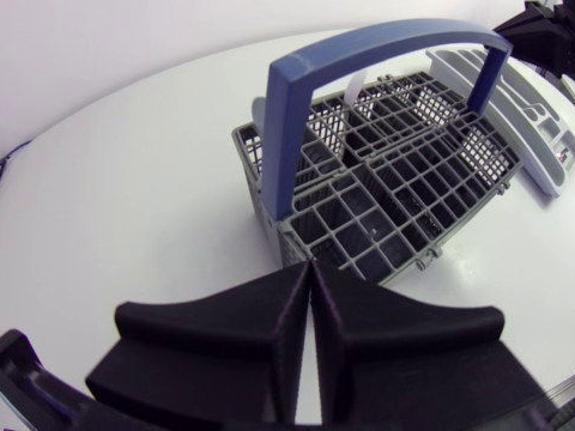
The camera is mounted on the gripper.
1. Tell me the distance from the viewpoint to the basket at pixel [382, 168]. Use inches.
~6.7 in.
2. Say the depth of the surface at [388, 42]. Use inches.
~3.3 in.
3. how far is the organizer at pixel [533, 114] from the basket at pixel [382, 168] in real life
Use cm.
~47.8 cm.
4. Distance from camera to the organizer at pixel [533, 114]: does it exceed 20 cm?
Yes.
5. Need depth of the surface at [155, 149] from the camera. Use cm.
~34.4 cm.
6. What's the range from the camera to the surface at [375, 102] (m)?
~0.206 m.
